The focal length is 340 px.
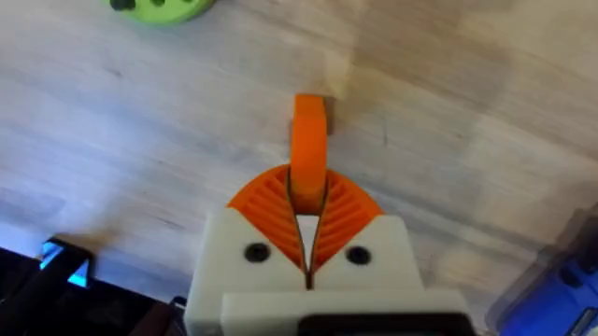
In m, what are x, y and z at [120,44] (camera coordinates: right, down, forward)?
(-0.129, -0.084, 0.241)

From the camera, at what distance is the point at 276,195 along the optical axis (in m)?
0.175

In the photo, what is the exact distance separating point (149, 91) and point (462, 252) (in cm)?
29.0

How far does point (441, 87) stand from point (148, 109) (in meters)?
0.216

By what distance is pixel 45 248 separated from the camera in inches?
13.34

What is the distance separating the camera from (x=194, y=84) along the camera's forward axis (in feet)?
0.820

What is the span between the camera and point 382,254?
14.2 centimetres

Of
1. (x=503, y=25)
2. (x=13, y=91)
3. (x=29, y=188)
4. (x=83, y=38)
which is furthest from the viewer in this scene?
(x=29, y=188)

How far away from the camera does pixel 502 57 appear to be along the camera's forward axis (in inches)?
8.73

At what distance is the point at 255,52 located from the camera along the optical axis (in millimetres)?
235

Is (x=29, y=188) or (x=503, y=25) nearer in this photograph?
(x=503, y=25)

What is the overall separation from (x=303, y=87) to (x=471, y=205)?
0.166 metres

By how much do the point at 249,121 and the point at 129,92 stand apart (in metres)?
0.093

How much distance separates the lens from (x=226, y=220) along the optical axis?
0.156 meters

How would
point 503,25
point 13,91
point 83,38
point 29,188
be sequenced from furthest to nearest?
point 29,188 > point 13,91 > point 83,38 > point 503,25

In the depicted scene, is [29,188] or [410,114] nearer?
[410,114]

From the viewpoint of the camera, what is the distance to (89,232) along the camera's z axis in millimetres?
330

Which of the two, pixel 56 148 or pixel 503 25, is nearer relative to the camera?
pixel 503 25

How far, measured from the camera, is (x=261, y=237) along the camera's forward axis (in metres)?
0.149

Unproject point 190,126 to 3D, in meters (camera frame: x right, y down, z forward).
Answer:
(-0.088, -0.029, 0.267)

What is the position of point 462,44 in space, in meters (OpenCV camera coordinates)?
(0.102, -0.077, 0.220)

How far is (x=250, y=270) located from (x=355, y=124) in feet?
0.495
